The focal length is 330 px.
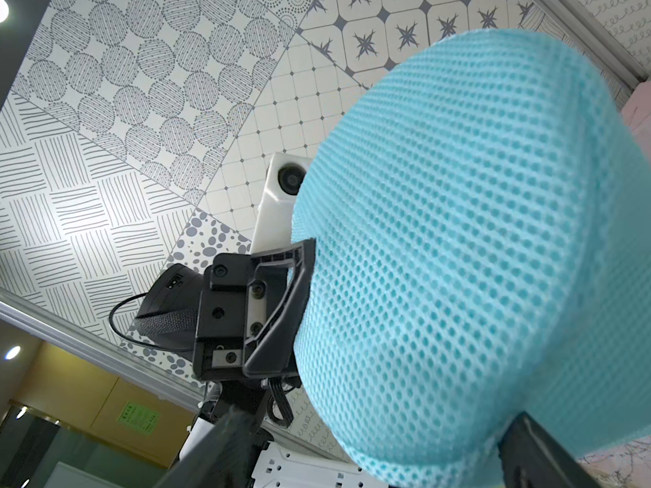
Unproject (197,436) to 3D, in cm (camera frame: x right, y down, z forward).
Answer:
(-13.2, 19.0, 37.2)

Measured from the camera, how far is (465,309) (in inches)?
3.26

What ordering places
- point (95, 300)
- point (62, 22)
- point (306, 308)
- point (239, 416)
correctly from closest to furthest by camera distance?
1. point (239, 416)
2. point (306, 308)
3. point (62, 22)
4. point (95, 300)

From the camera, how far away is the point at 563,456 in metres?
0.067

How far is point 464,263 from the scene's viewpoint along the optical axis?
0.084 meters

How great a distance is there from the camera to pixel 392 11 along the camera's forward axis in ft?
1.934

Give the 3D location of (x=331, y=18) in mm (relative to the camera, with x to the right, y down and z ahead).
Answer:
(15, -381, 594)

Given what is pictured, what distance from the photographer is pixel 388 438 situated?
97mm

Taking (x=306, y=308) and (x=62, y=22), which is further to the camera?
(x=62, y=22)

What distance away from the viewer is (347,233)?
0.425 feet

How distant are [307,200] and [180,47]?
577mm

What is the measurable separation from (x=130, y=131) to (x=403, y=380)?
2.272 feet

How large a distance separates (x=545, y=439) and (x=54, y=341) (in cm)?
86.1

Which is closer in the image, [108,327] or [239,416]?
[239,416]

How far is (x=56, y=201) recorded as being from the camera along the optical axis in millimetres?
669

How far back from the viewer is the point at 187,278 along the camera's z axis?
282 mm

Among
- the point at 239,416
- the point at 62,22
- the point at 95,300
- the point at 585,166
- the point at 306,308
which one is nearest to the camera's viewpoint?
the point at 585,166

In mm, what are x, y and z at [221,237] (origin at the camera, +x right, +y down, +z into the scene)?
(-197, -12, 678)

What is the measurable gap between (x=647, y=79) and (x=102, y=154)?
3.426 feet

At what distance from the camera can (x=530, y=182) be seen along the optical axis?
2.93 inches

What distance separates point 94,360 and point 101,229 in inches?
9.60

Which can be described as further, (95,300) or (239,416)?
(95,300)

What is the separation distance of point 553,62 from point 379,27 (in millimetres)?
614
